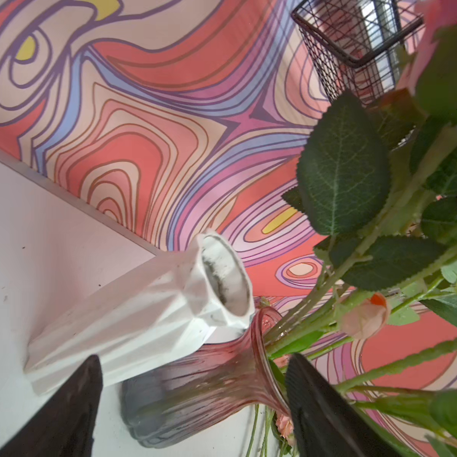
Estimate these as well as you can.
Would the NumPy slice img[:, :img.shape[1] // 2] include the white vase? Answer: yes
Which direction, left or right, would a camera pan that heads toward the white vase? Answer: left
